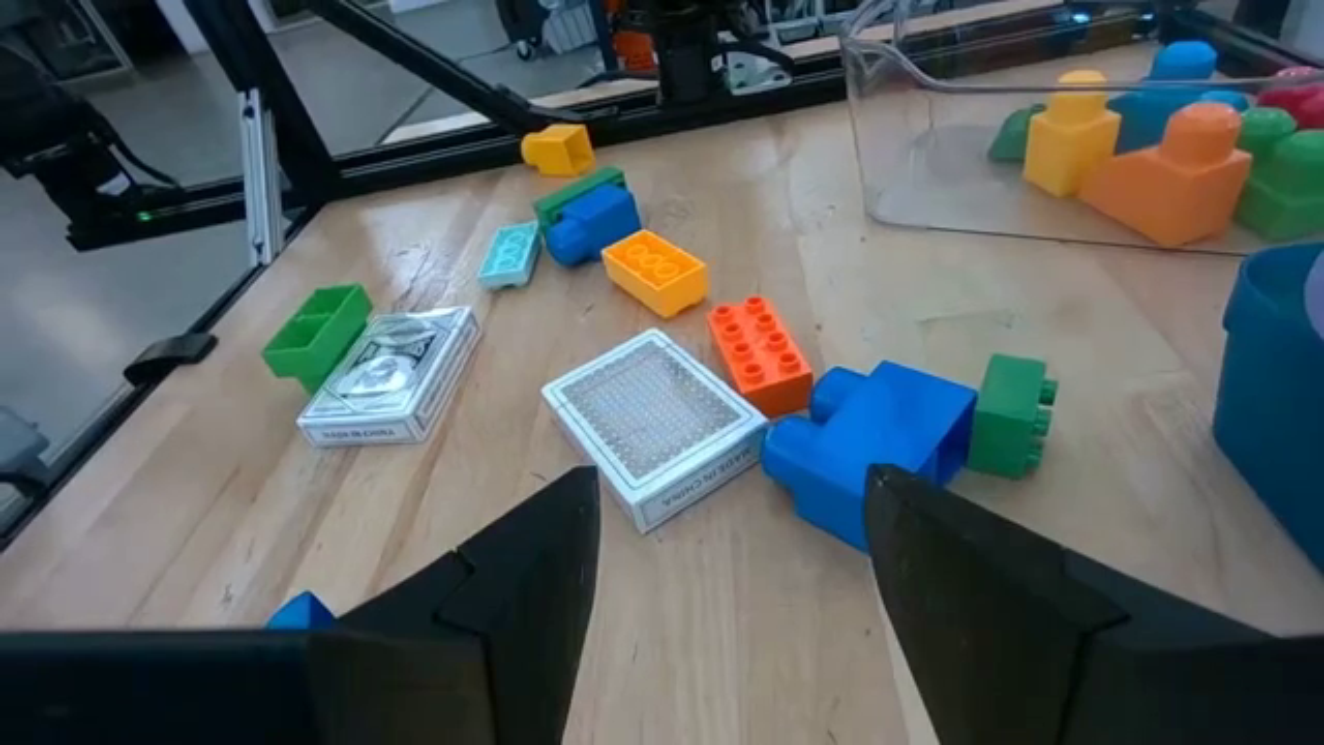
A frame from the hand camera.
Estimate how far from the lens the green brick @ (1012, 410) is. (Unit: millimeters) 229
